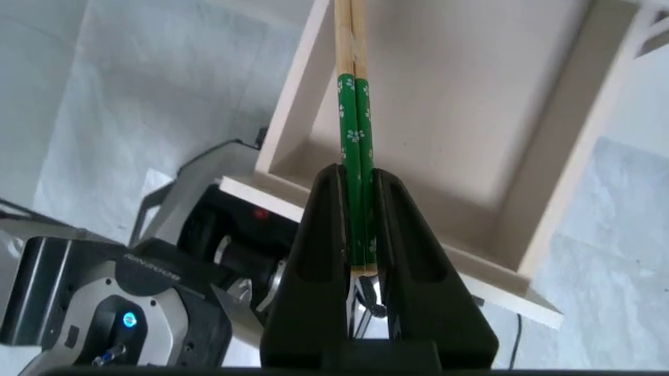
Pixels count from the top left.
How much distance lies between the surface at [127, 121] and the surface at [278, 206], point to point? The distance separating the surface at [127, 121] and the surface at [278, 206] is roughly 35.5 inches.
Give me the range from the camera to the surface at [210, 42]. Measured from the camera, the surface at [210, 42] is 38.3 inches away.
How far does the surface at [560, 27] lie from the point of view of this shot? The surface at [560, 27] lies at roughly 19.4 inches from the camera.
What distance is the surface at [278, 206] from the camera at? From the viewpoint of this photo, the surface at [278, 206] is 15.3 inches away.
